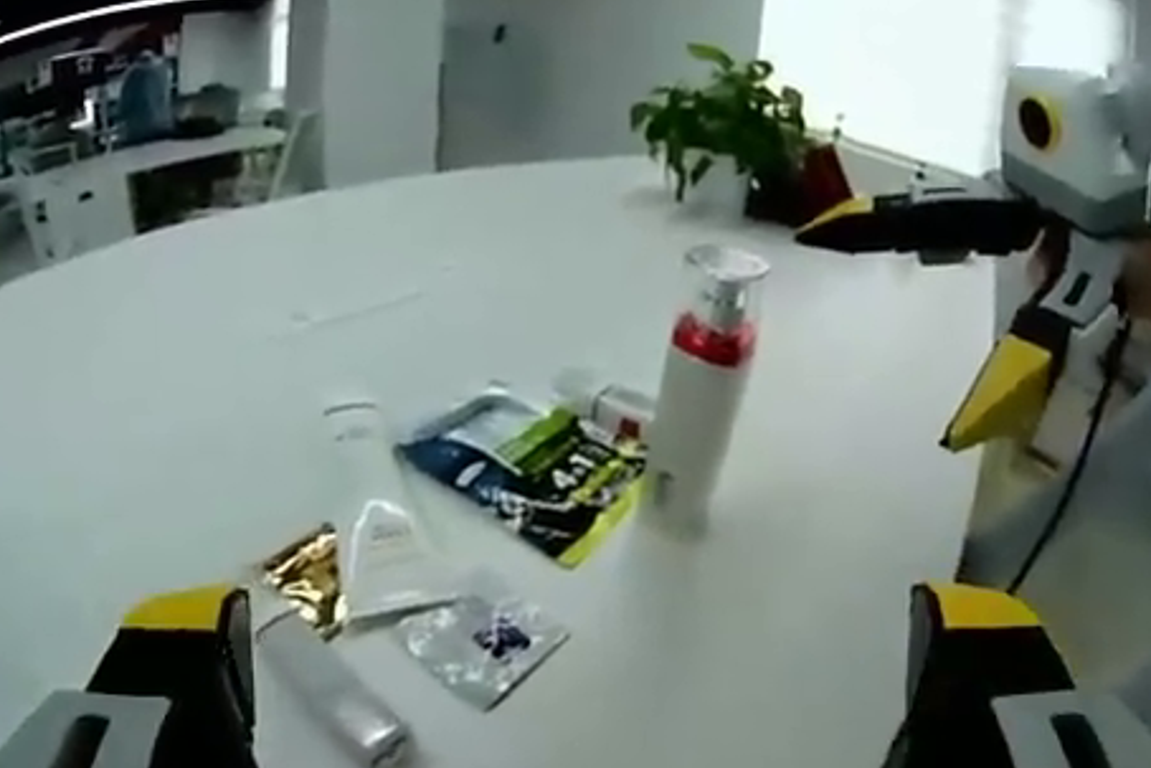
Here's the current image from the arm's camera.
Query: How broad is the pump bottle? Tell me briefly.
Result: The estimated width of the pump bottle is 4.2 cm.
Query: Which of these two is further from the camera: the slim silver tube, the gold sachet? Answer in a sentence.
Result: Of the slim silver tube and the gold sachet, the one with the larger depth is the gold sachet.
